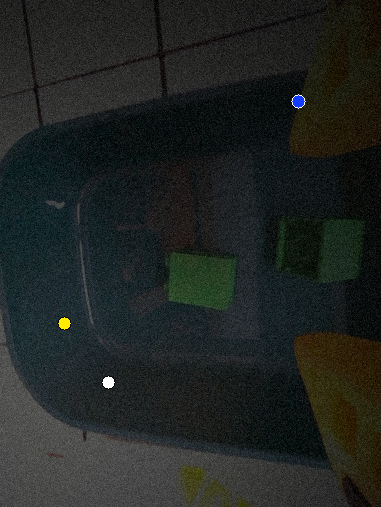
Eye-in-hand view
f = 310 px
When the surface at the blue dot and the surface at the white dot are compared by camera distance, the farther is the surface at the white dot.
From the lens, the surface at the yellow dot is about 211 mm away.
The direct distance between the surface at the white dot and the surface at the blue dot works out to 192 mm.
